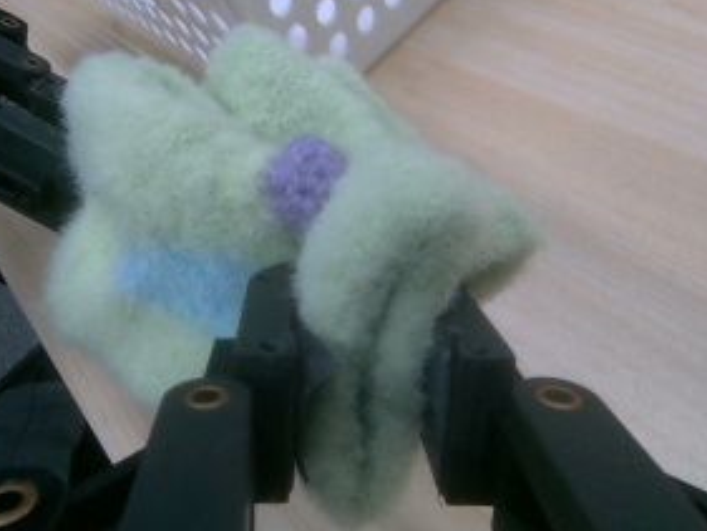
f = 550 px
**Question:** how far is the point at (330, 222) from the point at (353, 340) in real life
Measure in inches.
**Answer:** 0.7 in

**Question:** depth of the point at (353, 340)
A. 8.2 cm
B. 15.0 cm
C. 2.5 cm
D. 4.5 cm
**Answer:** A. 8.2 cm

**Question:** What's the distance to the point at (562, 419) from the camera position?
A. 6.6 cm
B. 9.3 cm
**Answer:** A. 6.6 cm

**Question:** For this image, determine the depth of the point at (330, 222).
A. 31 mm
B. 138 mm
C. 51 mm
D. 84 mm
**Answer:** D. 84 mm

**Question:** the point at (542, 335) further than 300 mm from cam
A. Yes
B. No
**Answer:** B. No

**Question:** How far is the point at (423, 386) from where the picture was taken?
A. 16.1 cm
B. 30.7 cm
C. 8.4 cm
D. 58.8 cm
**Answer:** C. 8.4 cm

